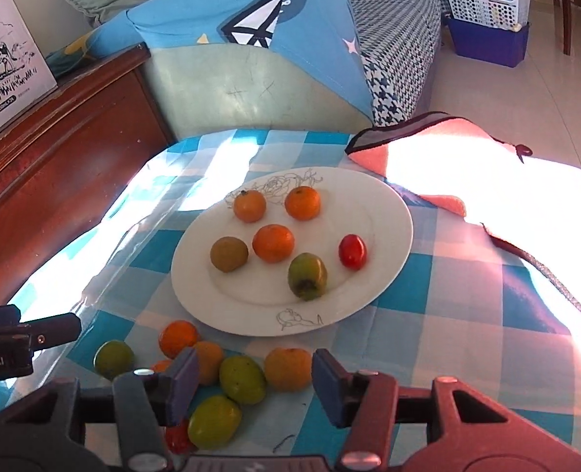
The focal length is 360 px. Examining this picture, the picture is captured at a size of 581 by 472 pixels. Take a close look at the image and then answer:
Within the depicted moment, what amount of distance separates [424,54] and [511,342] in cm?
97.0

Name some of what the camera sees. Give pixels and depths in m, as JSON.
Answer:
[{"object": "white plate", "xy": [385, 217], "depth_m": 0.293}, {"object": "checked desk", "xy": [444, 314], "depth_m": 0.228}]

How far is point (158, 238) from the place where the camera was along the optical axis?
14.51 inches

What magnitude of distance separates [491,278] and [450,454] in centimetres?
22.1

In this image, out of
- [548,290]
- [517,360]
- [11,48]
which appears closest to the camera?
[517,360]

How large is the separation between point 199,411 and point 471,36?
71.82 inches

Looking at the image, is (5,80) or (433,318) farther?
(5,80)

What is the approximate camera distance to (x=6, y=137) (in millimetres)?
293

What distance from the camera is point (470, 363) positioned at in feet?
0.646

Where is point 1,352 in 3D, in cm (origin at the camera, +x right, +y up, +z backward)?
(-14.1, -5.4, -12.8)

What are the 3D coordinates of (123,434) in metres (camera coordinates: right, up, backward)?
(-0.033, -0.039, -0.059)

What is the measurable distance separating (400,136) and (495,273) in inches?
7.43

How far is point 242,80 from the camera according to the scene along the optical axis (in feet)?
1.488

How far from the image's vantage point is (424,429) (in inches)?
6.88

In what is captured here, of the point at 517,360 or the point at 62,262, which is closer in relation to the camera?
the point at 517,360

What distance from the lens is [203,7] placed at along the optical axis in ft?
1.268

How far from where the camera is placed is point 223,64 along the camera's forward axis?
1.455 ft

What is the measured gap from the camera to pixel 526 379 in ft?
0.583
